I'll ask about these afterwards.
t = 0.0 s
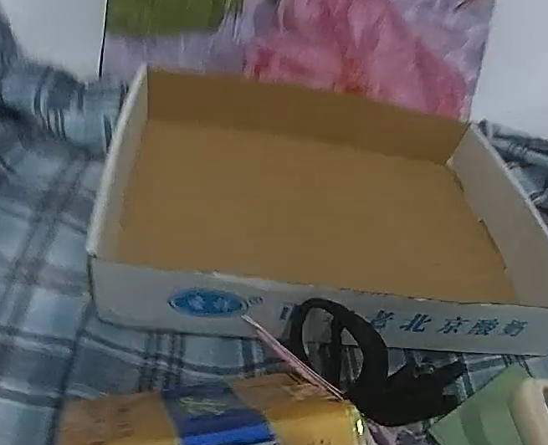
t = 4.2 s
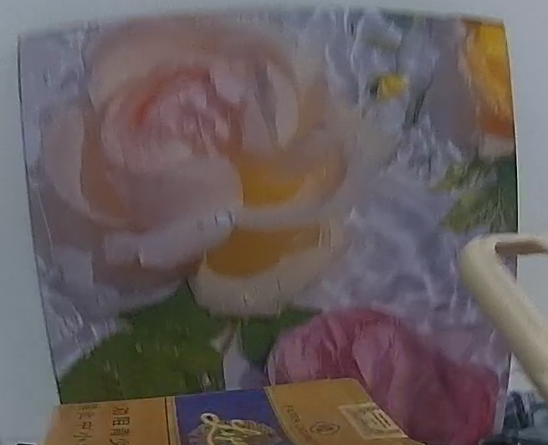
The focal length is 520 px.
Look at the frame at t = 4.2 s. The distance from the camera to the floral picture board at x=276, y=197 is 11 inches.
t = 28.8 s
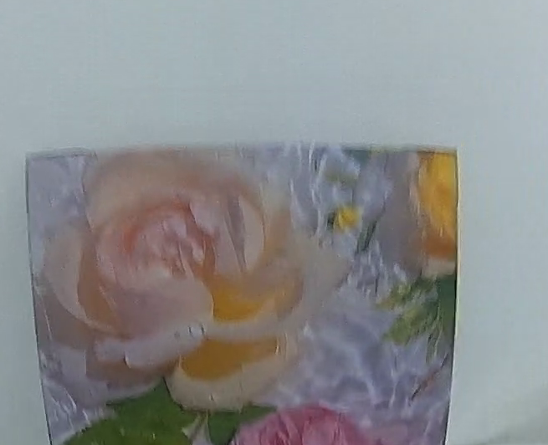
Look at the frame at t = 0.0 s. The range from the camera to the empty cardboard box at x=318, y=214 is 12 inches.
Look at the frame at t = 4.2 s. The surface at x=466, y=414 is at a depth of 12 inches.
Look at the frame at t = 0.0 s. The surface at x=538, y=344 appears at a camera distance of 9 inches.
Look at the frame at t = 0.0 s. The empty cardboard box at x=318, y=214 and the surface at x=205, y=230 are 3 inches apart.
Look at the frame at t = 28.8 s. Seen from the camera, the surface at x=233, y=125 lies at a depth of 14 inches.
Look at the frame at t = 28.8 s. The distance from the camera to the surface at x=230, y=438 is 13 inches.
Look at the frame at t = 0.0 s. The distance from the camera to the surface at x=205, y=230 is 10 inches.
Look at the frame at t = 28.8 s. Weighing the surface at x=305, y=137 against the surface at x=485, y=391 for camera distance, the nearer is the surface at x=305, y=137.
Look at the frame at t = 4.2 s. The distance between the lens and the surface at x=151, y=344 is 11 inches.
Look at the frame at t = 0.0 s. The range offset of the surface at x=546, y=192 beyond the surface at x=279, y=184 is 2 inches.
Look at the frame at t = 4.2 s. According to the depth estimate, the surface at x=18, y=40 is 10 inches from the camera.
